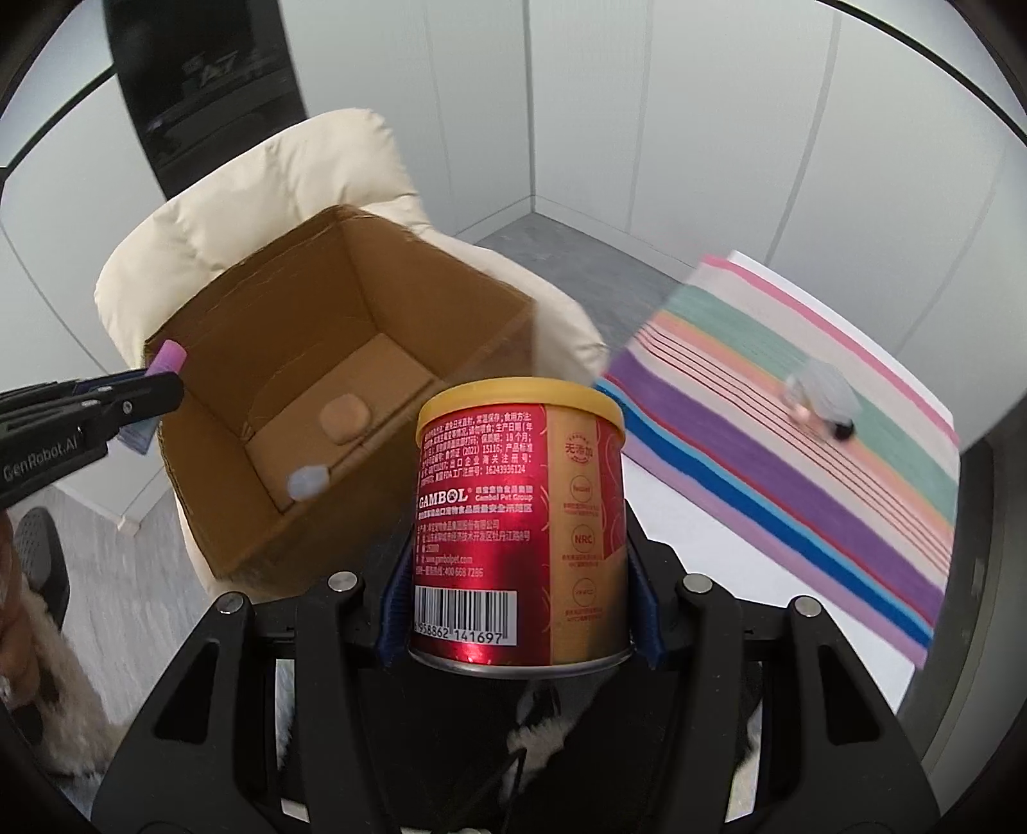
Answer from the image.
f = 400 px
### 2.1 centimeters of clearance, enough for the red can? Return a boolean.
false

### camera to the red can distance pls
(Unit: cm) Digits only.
7.9

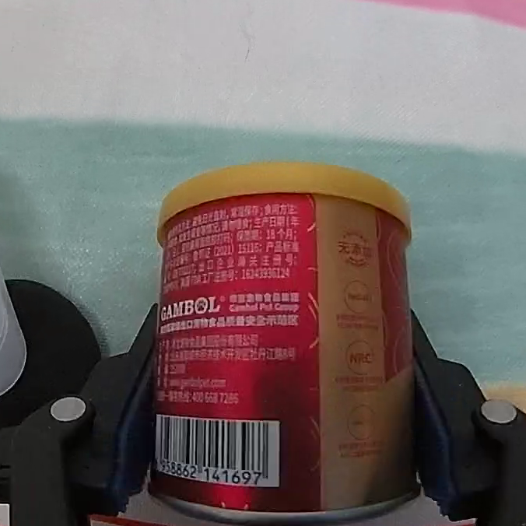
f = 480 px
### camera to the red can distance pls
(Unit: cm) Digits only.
7.9

